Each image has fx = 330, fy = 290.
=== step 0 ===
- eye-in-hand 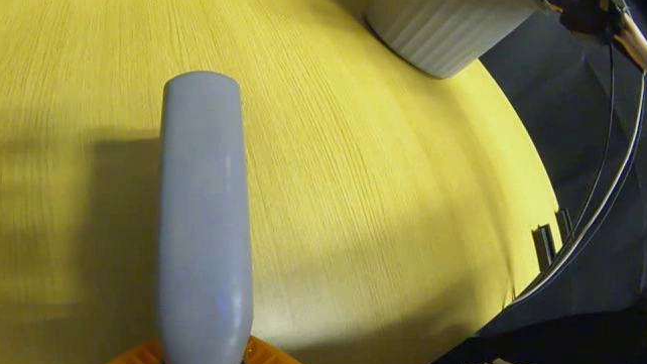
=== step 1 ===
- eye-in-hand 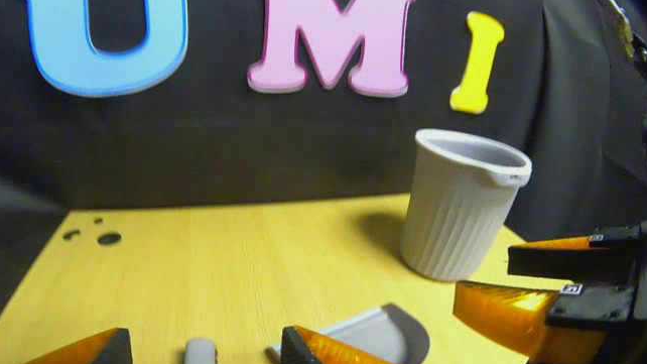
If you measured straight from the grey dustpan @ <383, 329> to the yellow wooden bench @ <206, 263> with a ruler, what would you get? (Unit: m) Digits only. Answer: 0.332
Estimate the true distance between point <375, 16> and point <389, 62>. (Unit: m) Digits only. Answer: 0.114
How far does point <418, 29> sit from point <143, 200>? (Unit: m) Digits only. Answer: 0.735
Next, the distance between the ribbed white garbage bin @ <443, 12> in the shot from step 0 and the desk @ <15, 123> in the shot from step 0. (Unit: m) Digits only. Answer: 0.444
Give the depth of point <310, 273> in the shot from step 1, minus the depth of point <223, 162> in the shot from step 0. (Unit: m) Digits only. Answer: 0.445
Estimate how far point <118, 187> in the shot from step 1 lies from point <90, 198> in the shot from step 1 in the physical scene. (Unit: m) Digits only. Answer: 0.073
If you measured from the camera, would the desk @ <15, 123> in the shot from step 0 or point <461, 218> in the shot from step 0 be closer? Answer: desk @ <15, 123> in the shot from step 0
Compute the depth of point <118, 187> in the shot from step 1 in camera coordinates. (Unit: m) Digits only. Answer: 0.563
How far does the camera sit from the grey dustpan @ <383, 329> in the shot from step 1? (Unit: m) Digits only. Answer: 0.432
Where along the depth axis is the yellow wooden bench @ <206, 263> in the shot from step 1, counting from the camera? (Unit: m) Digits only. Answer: 0.533
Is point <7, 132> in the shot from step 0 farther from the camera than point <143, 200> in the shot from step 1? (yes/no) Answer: No.
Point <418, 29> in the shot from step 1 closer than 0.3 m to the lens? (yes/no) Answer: No.
